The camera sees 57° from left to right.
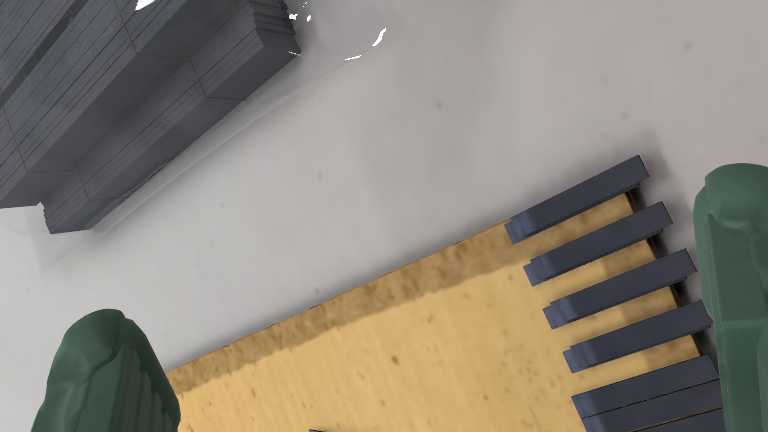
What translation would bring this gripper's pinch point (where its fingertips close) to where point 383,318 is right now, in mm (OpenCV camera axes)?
(-6, 35, 222)

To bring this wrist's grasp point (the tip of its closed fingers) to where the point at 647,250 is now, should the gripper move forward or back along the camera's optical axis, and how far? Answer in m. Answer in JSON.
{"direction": "forward", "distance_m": 0.147}

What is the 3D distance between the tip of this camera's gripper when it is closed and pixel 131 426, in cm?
5.3

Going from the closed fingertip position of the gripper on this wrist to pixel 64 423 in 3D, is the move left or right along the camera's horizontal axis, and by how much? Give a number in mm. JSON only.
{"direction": "left", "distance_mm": 56}

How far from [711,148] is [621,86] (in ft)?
0.14

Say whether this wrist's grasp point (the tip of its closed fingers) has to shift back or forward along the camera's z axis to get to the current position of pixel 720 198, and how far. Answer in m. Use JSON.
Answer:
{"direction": "back", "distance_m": 0.023}

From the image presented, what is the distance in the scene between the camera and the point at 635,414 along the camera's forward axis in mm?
289

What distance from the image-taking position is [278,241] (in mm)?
402

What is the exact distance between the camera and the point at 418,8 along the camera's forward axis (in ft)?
1.11

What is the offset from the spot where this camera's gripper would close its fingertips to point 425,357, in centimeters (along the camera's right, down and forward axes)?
(1.4, 5.2, 21.0)

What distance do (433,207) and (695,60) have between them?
0.13 m

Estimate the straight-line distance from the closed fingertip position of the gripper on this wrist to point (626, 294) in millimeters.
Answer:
177

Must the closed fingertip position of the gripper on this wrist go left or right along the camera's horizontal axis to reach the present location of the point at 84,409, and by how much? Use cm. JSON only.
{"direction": "left", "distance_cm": 5.3}

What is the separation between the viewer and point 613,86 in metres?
0.29

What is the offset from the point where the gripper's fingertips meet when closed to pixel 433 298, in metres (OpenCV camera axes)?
(0.018, 0.023, 0.204)

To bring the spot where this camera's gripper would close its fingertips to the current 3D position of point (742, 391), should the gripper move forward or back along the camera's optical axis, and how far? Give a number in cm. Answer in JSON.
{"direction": "back", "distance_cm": 4.1}

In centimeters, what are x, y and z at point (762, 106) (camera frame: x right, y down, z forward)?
(13.9, -4.0, 26.2)

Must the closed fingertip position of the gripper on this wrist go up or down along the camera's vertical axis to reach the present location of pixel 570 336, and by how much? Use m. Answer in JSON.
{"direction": "down", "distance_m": 0.034}

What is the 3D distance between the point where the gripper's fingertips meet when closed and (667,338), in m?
0.18

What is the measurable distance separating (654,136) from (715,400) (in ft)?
0.34
